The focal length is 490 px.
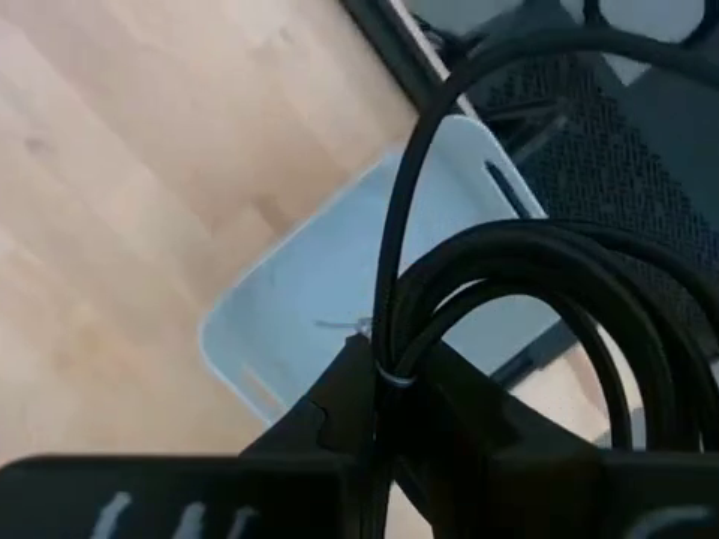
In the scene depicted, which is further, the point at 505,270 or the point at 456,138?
the point at 456,138

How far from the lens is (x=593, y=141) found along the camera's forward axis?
641 mm

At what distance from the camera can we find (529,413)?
7.0 cm

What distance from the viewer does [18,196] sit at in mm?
289

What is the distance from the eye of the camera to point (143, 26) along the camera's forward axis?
280 mm

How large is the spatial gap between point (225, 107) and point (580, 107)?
500 millimetres

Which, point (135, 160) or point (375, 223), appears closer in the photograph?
point (135, 160)

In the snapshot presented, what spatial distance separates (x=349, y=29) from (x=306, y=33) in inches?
1.08

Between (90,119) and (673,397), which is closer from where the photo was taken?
(673,397)

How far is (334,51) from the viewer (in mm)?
303

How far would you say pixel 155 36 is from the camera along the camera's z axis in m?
0.28

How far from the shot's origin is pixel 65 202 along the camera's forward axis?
29.5 cm

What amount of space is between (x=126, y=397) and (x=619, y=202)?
0.64 meters

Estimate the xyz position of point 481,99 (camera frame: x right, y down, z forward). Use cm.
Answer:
(8.0, -11.2, 32.3)

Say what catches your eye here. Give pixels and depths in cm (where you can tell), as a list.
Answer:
- black coil [382, 373]
- open bin [334, 300]: 34.3 cm
- black coiled USB-C cable [559, 300]

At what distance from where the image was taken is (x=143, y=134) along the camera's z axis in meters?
0.29

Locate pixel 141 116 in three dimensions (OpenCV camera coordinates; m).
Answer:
(-0.134, -0.094, 0.292)

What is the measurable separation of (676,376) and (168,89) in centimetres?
29.4
